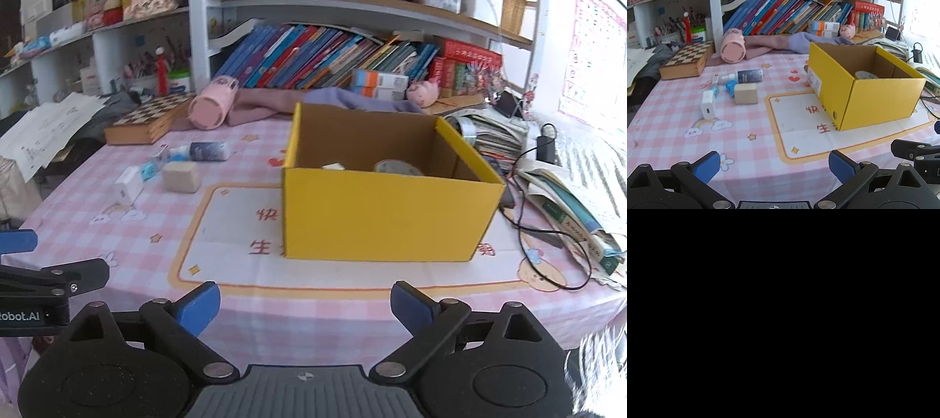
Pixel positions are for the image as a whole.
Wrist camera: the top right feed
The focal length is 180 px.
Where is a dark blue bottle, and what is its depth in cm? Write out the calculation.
Position in the image: (750, 76)
Edges: (720, 78), (763, 74)
Apparent span = sqrt((763 - 720)^2 + (78 - 74)^2) = 43 px
Physical span ≈ 12.1 cm
Depth = focal length * physical span / apparent span = 180 * 12.1 / 43 = 50.7 cm
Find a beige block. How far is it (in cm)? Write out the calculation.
Position in the image: (745, 93)
Edges: (733, 94), (757, 93)
Apparent span = sqrt((757 - 733)^2 + (94 - 93)^2) = 24 px
Physical span ≈ 5.5 cm
Depth = focal length * physical span / apparent span = 180 * 5.5 / 24 = 41.2 cm
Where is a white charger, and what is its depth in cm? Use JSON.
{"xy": [708, 107], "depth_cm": 35.9}
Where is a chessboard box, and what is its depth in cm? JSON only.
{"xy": [686, 61], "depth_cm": 52.4}
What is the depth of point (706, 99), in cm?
36.3
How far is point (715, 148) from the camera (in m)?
0.312
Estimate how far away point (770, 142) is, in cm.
32.8
